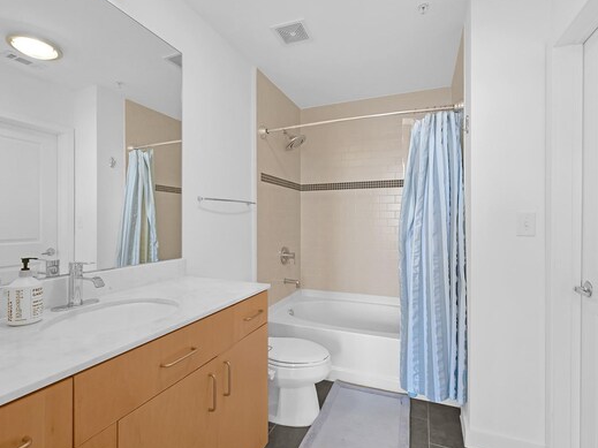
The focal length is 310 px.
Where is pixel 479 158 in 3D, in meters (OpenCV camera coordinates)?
(0.92, -0.34, 1.62)

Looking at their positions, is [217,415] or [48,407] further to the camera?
[217,415]

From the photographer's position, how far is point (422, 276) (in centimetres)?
193

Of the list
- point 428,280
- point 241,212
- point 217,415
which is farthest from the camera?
point 241,212

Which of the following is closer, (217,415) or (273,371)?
(217,415)

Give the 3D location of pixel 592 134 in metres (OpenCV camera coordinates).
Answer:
(1.23, -0.38, 1.33)

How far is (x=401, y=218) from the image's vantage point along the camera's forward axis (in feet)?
6.63

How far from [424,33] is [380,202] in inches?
57.8

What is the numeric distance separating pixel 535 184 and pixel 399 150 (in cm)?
162

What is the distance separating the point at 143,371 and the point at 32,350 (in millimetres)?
257

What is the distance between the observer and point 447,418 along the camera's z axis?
1899 mm

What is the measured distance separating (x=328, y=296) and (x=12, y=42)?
9.41 ft

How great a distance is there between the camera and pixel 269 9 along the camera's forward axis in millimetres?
1817

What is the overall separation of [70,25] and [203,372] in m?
1.41

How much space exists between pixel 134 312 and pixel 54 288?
287 millimetres

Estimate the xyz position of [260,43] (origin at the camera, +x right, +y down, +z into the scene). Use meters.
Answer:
(-0.26, -1.23, 2.15)

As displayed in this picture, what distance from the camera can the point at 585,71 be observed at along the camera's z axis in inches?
54.8

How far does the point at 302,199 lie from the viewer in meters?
3.42

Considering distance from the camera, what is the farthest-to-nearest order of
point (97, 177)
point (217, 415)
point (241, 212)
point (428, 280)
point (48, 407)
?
point (241, 212) > point (428, 280) > point (97, 177) > point (217, 415) > point (48, 407)

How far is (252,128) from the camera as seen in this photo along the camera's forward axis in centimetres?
244

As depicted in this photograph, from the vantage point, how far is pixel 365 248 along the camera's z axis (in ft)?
10.3

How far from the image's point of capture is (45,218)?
1.13 metres

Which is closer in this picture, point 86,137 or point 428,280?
point 86,137
